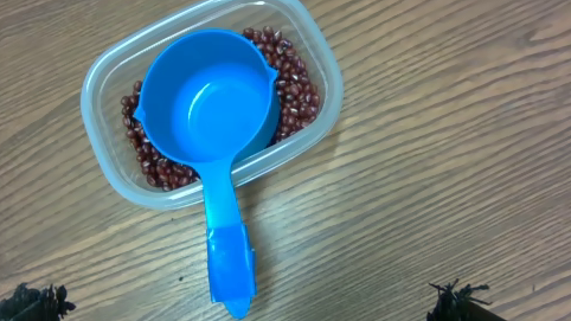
> Estimate, in the real 3D scene, the distance from the point at column 229, row 278 to the point at column 244, row 0.
17.7 centimeters
> What distance separates the point at column 139, row 255 from the camera?
28.7 centimeters
> Does the point at column 168, row 151 or the point at column 322, row 17 sit farther from the camera?
The point at column 322, row 17
